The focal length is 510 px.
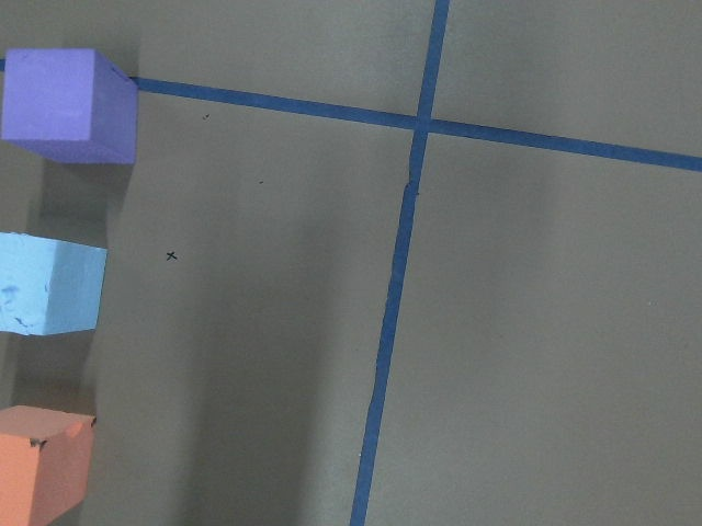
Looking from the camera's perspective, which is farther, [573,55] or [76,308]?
[573,55]

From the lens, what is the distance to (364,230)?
368 millimetres

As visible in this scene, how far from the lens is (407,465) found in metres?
0.359

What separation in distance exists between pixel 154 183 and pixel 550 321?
30.5cm

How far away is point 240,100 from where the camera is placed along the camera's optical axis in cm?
37.7

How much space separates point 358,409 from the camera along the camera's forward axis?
1.187ft

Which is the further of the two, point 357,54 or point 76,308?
point 357,54

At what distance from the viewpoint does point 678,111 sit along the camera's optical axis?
364 mm

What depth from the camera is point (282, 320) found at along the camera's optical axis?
1.205ft

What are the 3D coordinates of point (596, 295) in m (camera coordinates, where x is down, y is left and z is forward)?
(0.024, -0.173, 0.360)

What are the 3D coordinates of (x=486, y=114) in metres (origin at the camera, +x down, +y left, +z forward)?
(-0.107, -0.098, 0.369)

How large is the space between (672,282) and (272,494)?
12.65 inches

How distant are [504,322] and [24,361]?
352 mm

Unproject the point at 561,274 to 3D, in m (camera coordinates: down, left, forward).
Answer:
(0.009, -0.149, 0.361)

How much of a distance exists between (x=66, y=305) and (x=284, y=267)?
0.146 metres

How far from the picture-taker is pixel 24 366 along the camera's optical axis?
14.72 inches

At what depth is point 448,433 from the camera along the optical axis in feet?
1.177

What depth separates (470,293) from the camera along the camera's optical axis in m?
0.363

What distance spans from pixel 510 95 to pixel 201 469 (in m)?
0.351

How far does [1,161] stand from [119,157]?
10.1cm
